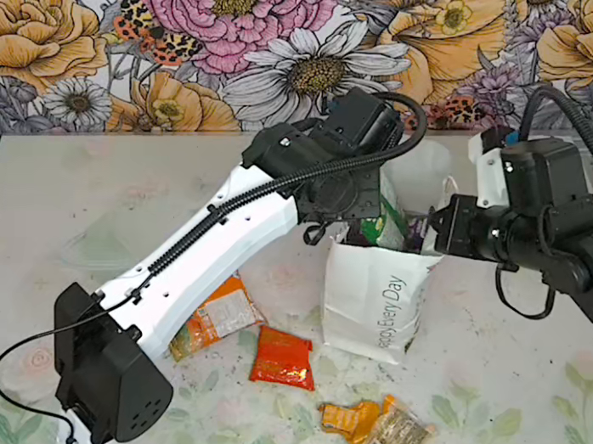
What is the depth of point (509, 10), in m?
1.07
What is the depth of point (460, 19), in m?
1.08
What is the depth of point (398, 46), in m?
1.12
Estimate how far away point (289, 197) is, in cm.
55.4
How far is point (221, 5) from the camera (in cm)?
105.4
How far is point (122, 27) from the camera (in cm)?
108.0
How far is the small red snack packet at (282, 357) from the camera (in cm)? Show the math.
Opposite edges: (251, 352), (314, 362)
Real span ≈ 9.2 cm
Span in pixels = √((314 - 251)² + (362 - 352)²) = 64 px
Focal length ≈ 650 px
Distance from the camera = focal length × real span / span in pixels = 650 × 9.2 / 64 = 93.4 cm
